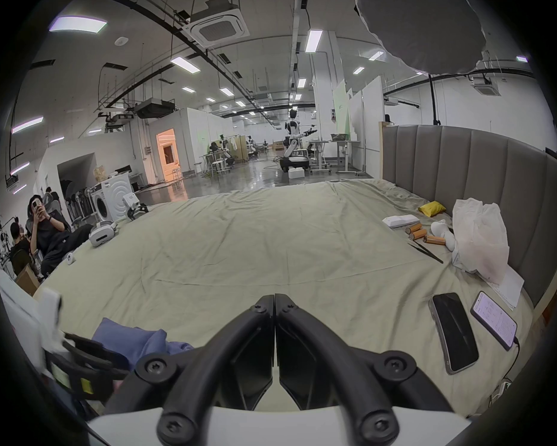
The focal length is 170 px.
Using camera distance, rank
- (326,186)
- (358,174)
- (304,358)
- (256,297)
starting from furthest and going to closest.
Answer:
1. (358,174)
2. (326,186)
3. (256,297)
4. (304,358)

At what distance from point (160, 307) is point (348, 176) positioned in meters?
3.39

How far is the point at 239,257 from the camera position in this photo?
0.43 meters

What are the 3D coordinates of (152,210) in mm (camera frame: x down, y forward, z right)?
(-92, 1007, -914)

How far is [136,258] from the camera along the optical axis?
459 millimetres

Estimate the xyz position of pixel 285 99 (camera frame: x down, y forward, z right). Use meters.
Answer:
(-5.075, 5.829, 0.291)

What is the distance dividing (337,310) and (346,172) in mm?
3593

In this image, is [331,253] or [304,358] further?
[331,253]

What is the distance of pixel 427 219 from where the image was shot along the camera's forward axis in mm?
440

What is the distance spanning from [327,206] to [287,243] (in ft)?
0.92

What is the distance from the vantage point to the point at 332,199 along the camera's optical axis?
0.71 metres

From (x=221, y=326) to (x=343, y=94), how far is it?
4481 millimetres

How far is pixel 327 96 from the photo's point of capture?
4.35 m

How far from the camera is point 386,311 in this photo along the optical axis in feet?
0.75

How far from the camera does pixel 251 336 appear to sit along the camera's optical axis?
67mm

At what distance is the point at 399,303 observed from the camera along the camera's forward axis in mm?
234

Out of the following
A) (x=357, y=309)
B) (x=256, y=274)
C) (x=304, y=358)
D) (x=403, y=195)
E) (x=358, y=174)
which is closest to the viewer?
(x=304, y=358)

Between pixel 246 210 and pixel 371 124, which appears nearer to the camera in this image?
pixel 246 210

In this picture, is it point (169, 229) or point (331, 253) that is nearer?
point (331, 253)

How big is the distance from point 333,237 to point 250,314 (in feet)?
1.34

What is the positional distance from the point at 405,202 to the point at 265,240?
1.880ft

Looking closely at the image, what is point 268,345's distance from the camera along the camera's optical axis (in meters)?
0.08

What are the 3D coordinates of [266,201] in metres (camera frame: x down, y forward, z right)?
(-0.101, 0.791, -0.058)
